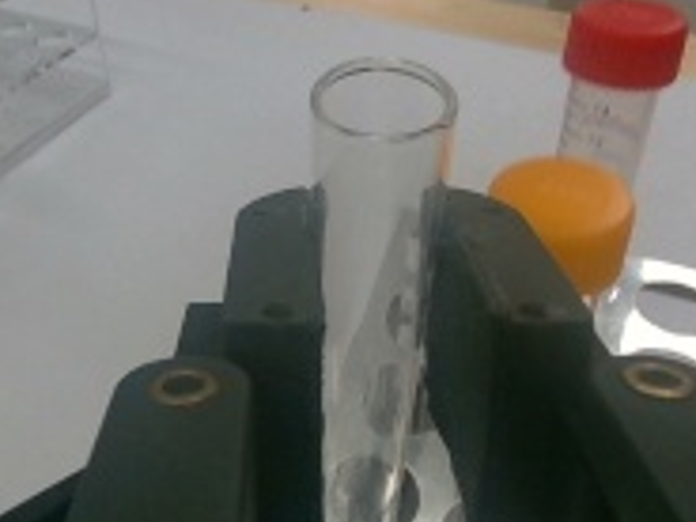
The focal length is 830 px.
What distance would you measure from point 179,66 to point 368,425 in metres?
0.356

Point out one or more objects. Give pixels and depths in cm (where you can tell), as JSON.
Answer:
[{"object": "uncapped clear glass tube", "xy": [376, 126]}, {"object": "metal rack", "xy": [690, 312], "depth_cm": 18.5}]

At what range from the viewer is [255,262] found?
0.276 feet

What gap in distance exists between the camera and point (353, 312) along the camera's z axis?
88 millimetres

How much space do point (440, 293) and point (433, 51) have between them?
364mm

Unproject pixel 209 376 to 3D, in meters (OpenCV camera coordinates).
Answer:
(-0.012, 0.010, 0.072)

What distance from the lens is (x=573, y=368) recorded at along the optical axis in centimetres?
7.6

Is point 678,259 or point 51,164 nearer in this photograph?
point 678,259

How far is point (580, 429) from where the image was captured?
0.074 m

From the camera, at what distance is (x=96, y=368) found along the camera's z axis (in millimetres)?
261

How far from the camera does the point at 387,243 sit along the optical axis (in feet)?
0.276

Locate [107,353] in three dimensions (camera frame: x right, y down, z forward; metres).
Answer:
(-0.079, 0.031, 0.267)

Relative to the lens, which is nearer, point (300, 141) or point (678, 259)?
point (678, 259)

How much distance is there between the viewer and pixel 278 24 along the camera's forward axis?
1.505ft

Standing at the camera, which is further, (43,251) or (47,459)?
(43,251)

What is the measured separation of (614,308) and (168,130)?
24.8 centimetres

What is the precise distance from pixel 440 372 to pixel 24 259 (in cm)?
24.8

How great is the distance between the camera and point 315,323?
7.5cm
